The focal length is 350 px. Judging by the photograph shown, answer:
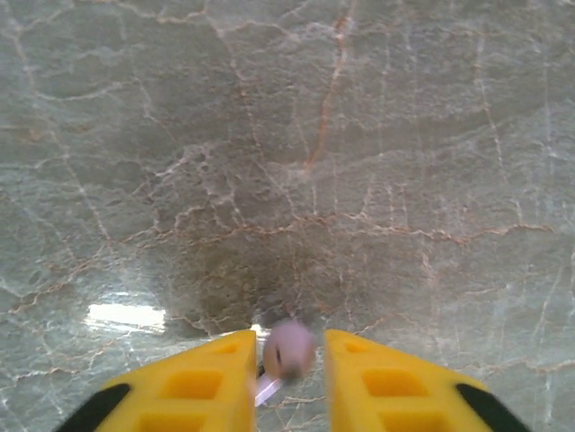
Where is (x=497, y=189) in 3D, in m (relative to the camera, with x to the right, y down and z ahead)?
(0.062, -0.007, 0.104)

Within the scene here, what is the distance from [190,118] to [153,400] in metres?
0.06

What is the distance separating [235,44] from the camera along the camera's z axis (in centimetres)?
8.2

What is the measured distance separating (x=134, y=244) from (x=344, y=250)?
5.7 cm

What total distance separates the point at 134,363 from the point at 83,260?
0.03 meters

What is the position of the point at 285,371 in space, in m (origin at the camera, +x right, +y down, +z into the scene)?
(-0.001, 0.040, 0.088)

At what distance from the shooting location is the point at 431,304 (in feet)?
0.36

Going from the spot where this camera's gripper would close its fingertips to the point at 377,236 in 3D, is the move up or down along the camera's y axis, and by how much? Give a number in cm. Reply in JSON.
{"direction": "up", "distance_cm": 2.8}

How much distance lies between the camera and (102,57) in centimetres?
7.9

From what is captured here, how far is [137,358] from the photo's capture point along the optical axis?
0.326 ft

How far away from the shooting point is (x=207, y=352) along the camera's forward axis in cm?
7.6

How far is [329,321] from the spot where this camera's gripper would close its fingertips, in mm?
18

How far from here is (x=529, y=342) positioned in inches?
4.83

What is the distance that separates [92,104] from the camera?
0.265 ft

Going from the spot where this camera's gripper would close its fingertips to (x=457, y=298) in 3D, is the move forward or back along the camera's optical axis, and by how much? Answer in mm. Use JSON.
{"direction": "forward", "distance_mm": 19}

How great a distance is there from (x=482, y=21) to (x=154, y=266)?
107mm

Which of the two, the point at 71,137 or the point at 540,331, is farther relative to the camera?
the point at 540,331

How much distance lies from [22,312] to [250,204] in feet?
0.22

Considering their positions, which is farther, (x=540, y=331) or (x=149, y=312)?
(x=540, y=331)

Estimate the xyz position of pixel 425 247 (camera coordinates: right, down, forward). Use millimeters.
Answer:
(40, 10, 106)

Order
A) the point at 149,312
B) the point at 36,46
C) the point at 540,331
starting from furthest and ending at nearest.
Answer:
the point at 540,331 > the point at 149,312 > the point at 36,46

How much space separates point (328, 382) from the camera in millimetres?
101

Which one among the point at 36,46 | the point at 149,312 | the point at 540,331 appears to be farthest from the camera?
the point at 540,331

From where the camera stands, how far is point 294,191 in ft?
0.31

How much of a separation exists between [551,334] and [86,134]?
159mm

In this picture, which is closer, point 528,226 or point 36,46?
point 36,46

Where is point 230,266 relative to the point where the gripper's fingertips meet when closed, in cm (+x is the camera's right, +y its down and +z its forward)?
(-1.7, -2.0, 0.4)
